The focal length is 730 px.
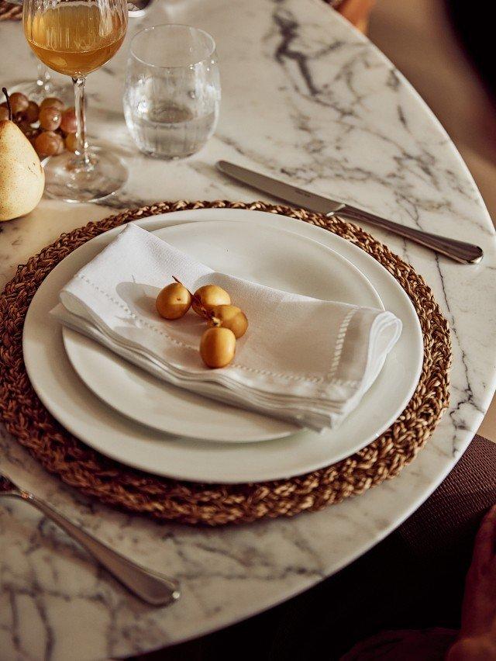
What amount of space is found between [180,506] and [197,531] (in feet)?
0.08

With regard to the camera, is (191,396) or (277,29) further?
(277,29)

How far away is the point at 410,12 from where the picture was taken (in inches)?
106

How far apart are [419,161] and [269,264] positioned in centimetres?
36

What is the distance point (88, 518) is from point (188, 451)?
93mm

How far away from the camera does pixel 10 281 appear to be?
771mm

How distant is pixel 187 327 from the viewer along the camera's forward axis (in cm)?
68

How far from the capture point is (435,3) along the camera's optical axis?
2.75 m

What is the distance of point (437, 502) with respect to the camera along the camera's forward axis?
2.85 ft

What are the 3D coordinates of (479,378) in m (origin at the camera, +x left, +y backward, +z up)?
(-0.23, -0.72, -0.05)

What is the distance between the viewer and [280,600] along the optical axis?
1.73 feet

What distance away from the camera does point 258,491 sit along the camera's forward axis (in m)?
0.58

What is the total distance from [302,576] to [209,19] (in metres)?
1.03

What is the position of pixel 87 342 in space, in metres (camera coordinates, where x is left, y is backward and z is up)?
(0.14, -0.66, -0.01)

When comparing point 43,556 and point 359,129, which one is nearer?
point 43,556

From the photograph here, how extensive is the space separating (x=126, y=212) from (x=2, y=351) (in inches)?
10.0

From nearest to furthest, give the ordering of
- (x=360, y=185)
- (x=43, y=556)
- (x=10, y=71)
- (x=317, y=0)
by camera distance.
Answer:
1. (x=43, y=556)
2. (x=360, y=185)
3. (x=10, y=71)
4. (x=317, y=0)

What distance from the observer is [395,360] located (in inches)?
26.6

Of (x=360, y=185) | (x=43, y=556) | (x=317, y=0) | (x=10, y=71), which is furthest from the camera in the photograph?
(x=317, y=0)

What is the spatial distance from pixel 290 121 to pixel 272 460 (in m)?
0.64

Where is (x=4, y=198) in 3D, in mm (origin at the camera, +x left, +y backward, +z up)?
(278, -831, 151)

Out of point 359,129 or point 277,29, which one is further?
point 277,29

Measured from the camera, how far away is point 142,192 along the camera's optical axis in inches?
36.7
